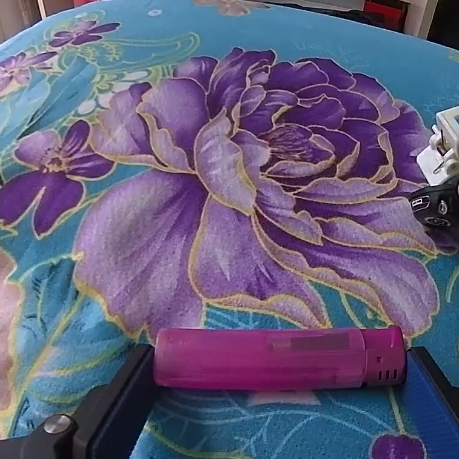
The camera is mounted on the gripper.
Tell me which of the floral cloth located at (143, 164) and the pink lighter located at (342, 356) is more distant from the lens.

floral cloth

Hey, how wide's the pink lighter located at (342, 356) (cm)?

2

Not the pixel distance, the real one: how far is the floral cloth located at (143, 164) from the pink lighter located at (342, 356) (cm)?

13

